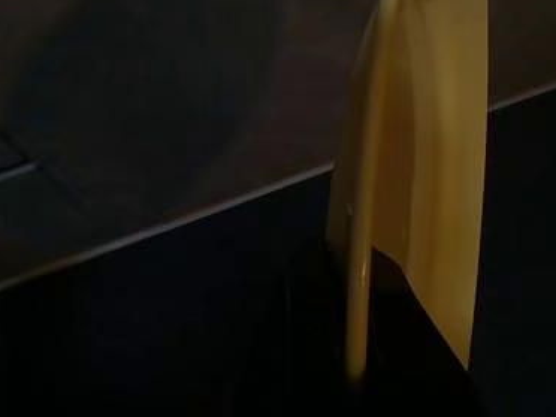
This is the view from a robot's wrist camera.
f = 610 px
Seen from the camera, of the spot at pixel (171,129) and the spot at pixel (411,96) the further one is the spot at pixel (171,129).
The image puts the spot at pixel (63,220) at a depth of 56.7 cm.
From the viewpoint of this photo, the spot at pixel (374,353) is 7.3 cm away.
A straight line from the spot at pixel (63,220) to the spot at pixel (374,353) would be 53.8 cm long.
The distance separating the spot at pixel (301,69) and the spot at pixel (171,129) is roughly 11.0 cm.
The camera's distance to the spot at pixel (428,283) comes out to 21.2 cm.
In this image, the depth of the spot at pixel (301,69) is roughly 44.4 cm.
